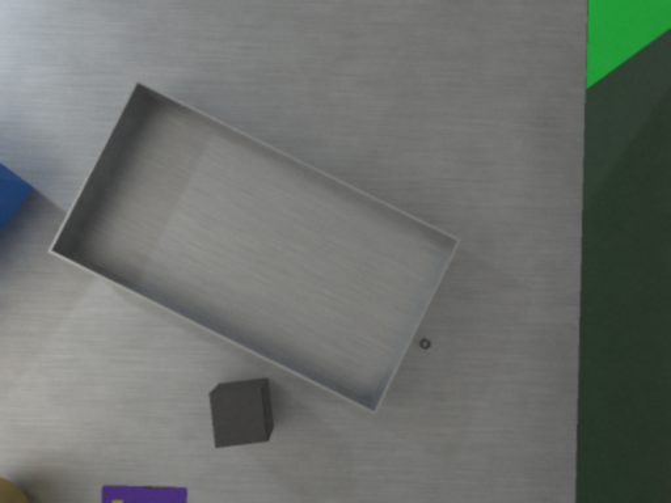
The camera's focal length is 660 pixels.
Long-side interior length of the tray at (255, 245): 34cm
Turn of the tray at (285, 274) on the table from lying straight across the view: 26 deg
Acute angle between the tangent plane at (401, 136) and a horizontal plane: 0 deg
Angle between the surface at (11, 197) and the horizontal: 90 deg
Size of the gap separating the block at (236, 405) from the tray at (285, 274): 2cm
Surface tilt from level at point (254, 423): 0 deg
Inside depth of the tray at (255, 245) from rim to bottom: 5cm
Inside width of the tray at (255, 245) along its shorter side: 18cm
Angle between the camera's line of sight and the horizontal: 88 deg
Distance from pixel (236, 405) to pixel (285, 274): 14cm
